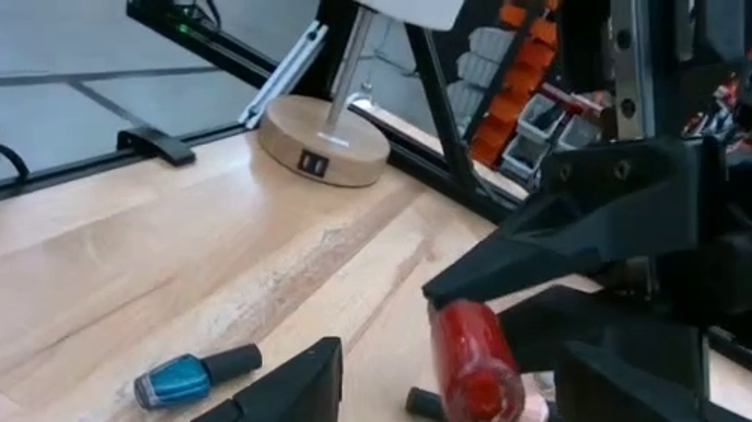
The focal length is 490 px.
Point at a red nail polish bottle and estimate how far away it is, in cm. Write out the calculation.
Pixel: (479, 382)
Edge pixels: (439, 376), (512, 360)
Span in the image = √((512 - 439)² + (376 - 360)²) = 75 px
Physical span ≈ 1.7 cm
Distance from the camera = focal length · physical span / span in the image = 490 · 1.7 / 75 = 11.1 cm
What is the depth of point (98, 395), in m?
0.229
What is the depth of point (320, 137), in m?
0.489
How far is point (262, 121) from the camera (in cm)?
49.8
